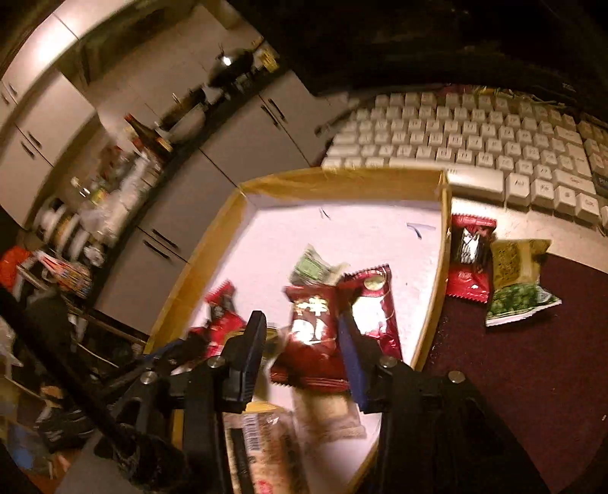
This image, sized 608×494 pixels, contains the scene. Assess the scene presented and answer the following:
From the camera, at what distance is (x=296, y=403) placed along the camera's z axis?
0.447 feet

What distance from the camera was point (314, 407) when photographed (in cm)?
12.8

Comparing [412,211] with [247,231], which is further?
[247,231]

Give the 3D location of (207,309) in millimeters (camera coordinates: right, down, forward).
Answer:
(-106, 58, 243)

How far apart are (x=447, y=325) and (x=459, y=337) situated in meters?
0.012

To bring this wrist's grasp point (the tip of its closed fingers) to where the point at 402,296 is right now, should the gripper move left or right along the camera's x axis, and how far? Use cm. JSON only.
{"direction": "right", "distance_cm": 6.7}

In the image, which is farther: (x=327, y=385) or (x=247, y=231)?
(x=247, y=231)

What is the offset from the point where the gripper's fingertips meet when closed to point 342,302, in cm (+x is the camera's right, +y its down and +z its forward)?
(2.4, -0.9, 1.2)

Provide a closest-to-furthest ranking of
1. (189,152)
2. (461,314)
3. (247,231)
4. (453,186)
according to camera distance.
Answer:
(461,314) < (453,186) < (247,231) < (189,152)

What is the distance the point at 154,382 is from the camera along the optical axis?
62mm

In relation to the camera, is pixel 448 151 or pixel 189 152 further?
pixel 189 152

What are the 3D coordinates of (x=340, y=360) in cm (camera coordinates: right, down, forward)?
(2.1, 5.6, 11.8)

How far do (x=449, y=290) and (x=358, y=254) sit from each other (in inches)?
3.03

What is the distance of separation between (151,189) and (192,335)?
755mm

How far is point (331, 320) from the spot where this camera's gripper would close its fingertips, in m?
0.015

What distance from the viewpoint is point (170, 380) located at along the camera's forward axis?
0.071m

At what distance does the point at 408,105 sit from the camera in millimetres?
194

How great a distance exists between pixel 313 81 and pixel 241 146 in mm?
727

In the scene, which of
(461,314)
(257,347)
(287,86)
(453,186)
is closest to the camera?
(257,347)

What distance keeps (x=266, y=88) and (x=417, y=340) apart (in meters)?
1.144

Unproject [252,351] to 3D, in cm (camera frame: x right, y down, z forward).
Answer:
(-2.0, 3.9, 8.9)

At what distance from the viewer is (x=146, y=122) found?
0.937 m

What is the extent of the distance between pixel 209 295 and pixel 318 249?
0.127m

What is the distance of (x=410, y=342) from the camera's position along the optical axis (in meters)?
0.128

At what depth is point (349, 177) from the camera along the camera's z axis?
0.623 feet

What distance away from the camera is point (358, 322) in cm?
14.3

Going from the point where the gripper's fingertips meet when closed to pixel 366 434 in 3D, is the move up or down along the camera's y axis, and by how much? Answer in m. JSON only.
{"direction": "down", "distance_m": 0.071}
